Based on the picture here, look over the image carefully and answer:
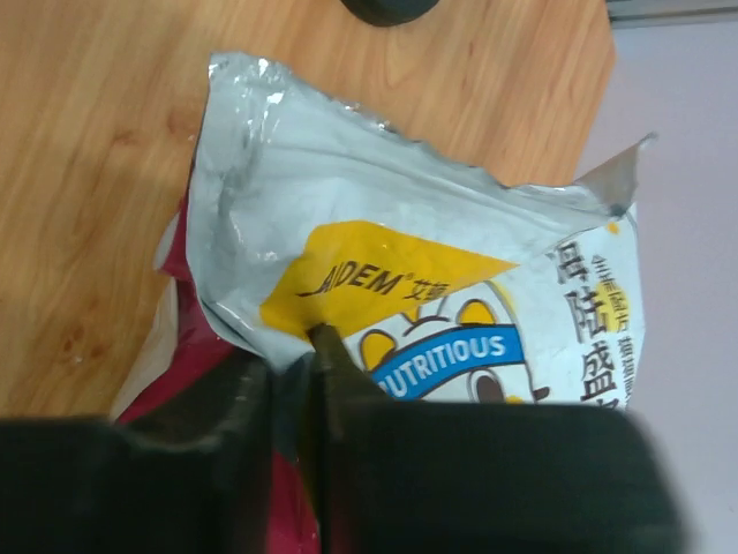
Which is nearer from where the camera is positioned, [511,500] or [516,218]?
[511,500]

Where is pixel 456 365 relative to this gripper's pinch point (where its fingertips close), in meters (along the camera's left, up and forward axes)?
(-0.051, -0.013, 0.024)

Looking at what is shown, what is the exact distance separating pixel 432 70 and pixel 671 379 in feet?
1.12

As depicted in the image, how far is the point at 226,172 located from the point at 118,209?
0.320ft

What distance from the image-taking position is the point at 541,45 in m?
0.41

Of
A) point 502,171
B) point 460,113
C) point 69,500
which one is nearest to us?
point 69,500

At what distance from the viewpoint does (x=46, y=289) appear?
0.15 m

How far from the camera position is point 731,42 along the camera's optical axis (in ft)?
1.67

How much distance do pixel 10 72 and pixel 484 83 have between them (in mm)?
295

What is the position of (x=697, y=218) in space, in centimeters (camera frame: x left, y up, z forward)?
(-29.5, 5.3, 47.9)

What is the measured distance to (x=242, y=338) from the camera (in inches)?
4.11

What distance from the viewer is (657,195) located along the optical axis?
501 millimetres

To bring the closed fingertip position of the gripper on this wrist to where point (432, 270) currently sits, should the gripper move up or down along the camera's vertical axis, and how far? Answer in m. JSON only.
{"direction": "up", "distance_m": 0.019}

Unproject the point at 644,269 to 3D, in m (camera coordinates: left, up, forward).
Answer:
(-0.254, 0.007, 0.488)

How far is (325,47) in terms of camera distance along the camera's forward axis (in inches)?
8.89

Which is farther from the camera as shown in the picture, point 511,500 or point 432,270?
point 432,270

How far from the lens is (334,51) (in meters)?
0.23

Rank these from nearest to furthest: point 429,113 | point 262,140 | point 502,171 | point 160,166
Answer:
point 262,140 < point 160,166 < point 429,113 < point 502,171

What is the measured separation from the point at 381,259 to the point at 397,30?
0.587 feet

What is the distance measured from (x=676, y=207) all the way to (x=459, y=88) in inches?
11.26

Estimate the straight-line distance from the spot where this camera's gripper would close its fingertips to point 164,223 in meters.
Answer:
0.08

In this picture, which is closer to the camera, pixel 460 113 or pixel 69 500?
pixel 69 500

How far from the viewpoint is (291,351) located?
10.9 cm

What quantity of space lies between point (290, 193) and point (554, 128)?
0.43 m

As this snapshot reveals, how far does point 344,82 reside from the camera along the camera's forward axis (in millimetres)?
241

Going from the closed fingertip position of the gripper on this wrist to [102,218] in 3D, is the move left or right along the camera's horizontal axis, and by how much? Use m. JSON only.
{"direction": "left", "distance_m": 0.070}

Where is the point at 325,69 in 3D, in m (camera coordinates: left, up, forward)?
(0.021, 0.097, 0.229)
